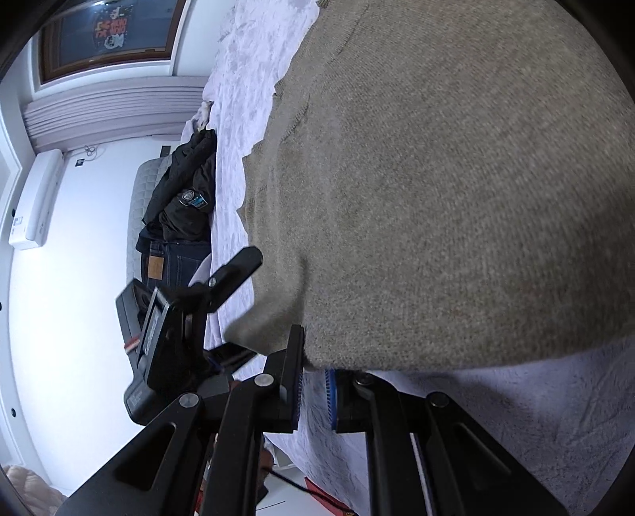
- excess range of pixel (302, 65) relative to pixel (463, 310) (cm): 9
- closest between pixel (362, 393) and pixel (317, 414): pixel (362, 393)
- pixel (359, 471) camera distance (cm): 13
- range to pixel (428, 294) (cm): 8
